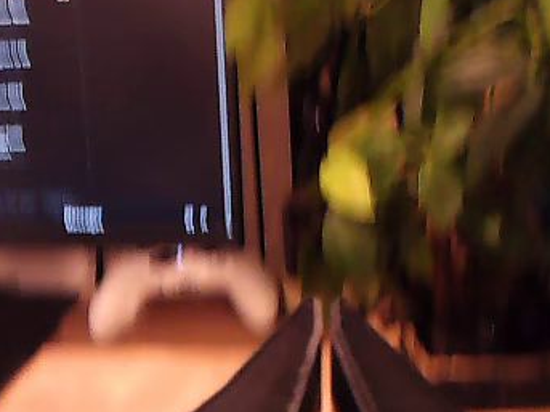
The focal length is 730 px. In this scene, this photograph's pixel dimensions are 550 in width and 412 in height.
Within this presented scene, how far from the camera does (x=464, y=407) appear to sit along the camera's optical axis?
1.633ft

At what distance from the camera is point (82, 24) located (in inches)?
18.96

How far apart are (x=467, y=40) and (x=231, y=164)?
173 mm

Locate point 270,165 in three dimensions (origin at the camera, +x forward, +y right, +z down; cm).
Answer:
(61.7, -0.4, -3.4)

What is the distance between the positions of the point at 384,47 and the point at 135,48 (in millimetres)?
189

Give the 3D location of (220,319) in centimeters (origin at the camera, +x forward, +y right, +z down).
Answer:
(64.9, -4.7, 10.0)

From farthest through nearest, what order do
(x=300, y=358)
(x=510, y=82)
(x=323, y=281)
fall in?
(x=323, y=281) → (x=510, y=82) → (x=300, y=358)

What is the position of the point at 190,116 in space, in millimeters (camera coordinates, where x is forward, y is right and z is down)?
(486, -56, -60)

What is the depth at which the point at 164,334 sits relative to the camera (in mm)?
631

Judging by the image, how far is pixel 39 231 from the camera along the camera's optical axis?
0.53 meters

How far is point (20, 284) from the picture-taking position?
0.72 metres

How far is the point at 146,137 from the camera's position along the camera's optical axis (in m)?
0.49

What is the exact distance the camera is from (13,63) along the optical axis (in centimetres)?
49.6

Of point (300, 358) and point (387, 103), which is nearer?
point (300, 358)

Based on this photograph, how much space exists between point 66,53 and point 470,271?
0.33 metres

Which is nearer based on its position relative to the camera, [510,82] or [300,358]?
[300,358]

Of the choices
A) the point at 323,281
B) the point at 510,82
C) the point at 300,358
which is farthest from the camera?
the point at 323,281

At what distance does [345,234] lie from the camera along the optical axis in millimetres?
487

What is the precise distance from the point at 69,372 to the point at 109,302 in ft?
0.22

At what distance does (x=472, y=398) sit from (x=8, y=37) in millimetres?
393

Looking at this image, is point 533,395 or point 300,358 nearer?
point 300,358

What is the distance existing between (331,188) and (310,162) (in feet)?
0.39

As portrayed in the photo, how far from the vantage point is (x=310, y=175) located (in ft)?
1.97
